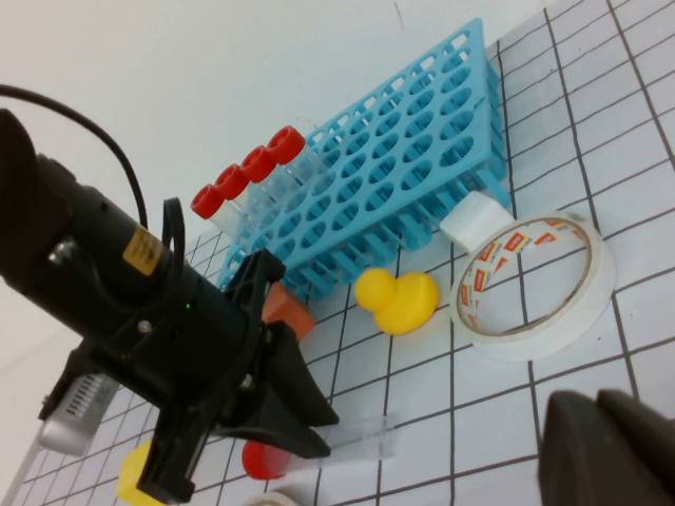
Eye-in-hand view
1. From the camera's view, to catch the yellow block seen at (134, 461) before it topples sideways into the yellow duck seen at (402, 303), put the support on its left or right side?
Right.
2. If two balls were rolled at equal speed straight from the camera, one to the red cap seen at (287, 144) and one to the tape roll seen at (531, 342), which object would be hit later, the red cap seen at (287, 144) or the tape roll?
The red cap.
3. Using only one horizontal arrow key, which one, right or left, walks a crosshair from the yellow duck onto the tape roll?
Right.
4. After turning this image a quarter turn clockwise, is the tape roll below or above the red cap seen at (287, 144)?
Below.
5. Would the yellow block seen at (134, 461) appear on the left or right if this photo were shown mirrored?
Right.
